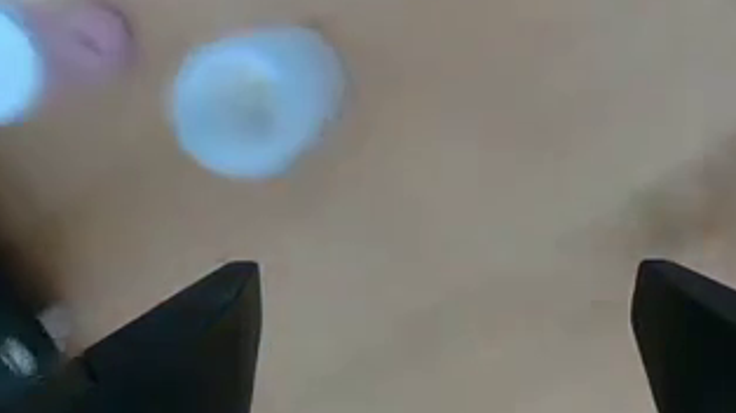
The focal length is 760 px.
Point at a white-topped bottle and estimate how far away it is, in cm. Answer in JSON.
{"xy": [259, 85], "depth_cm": 17.5}
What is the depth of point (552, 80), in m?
0.223
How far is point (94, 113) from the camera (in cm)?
24.0
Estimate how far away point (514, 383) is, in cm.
24.8
